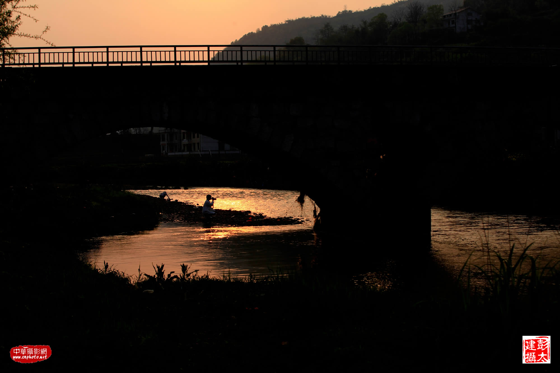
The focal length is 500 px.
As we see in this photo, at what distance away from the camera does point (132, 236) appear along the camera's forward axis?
17891 mm

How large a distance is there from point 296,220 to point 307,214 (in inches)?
101

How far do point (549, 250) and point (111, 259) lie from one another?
479 inches

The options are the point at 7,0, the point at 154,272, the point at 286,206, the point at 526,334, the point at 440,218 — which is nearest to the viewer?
the point at 526,334

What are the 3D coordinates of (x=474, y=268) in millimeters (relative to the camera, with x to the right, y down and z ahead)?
(4765, 2013, 12281)

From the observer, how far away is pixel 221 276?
10.8 m

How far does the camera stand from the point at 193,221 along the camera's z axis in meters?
23.0

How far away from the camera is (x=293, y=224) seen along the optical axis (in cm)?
2169

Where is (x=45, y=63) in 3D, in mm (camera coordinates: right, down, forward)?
(-6743, -3531, 14375)

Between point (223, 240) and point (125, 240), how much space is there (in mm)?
3364

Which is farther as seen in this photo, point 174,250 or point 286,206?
point 286,206

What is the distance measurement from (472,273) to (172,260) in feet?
24.0

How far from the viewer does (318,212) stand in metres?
24.5

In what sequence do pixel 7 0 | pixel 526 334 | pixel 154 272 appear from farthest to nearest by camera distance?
pixel 7 0, pixel 154 272, pixel 526 334

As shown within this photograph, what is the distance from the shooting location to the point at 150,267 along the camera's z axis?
11828 mm

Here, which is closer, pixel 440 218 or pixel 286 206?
pixel 440 218

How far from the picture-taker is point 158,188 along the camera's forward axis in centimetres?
4672

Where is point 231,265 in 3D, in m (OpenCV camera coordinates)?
(-1.18, 1.95, 12.34)

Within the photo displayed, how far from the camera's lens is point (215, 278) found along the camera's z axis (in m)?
8.71

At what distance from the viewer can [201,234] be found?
18.5 m

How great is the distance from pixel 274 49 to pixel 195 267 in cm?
712

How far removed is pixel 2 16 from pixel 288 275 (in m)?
11.3

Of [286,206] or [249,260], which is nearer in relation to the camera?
[249,260]
